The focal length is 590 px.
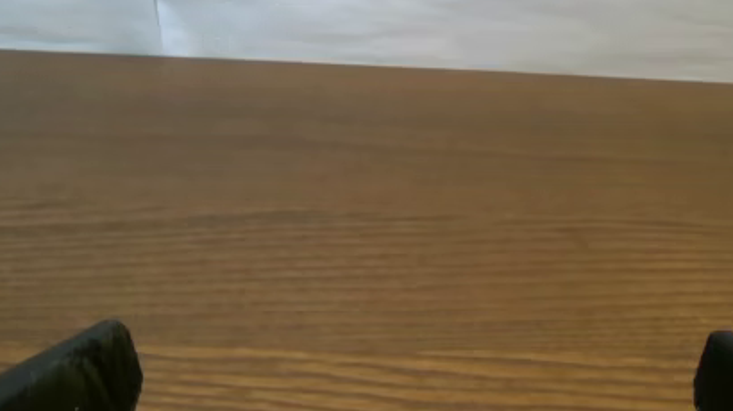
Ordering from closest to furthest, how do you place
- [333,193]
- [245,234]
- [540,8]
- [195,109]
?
[245,234], [333,193], [195,109], [540,8]

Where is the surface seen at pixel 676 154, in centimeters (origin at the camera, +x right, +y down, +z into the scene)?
(26.7, -4.4, 48.1)

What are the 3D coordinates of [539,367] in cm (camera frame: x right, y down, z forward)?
(9.1, 8.5, 30.4)

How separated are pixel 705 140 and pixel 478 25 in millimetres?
242

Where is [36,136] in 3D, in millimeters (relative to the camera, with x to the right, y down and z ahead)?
(-262, -56, 487)

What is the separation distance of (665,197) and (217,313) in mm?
332

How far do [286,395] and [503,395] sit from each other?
106mm

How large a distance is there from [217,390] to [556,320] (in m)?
0.186

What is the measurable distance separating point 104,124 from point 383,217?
0.859 ft

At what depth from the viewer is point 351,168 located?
456mm

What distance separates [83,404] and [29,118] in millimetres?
496

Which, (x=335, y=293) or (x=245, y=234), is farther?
(x=245, y=234)

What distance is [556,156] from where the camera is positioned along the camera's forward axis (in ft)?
1.561

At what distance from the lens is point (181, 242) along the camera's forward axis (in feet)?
1.259

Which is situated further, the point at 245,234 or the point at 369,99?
the point at 369,99

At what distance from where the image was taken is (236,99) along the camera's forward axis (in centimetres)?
54.6

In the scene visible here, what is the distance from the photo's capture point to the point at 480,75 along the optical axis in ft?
1.979

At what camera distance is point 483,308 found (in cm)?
33.8

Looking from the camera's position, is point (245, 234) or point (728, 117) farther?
point (728, 117)

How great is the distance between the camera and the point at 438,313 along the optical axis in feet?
1.095

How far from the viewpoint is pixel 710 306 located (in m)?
0.339

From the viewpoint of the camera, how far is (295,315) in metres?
0.333

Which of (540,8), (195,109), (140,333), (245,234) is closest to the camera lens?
(140,333)
